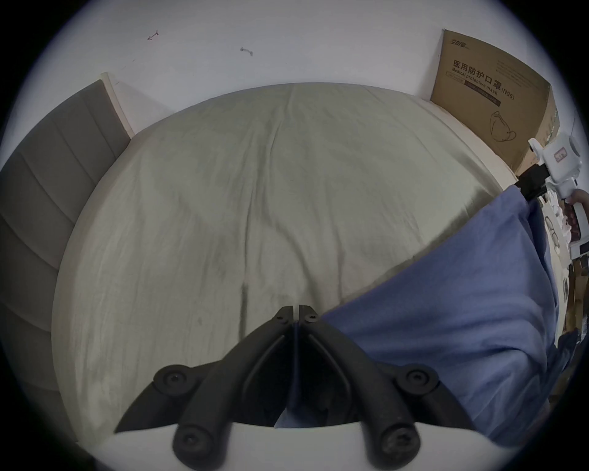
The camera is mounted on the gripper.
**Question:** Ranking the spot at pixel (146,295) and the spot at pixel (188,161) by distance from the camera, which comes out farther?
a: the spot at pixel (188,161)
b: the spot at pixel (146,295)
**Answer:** a

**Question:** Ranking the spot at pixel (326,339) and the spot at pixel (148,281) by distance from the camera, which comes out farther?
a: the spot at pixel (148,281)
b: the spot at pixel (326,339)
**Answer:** a

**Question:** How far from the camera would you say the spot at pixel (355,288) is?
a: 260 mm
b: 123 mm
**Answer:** b

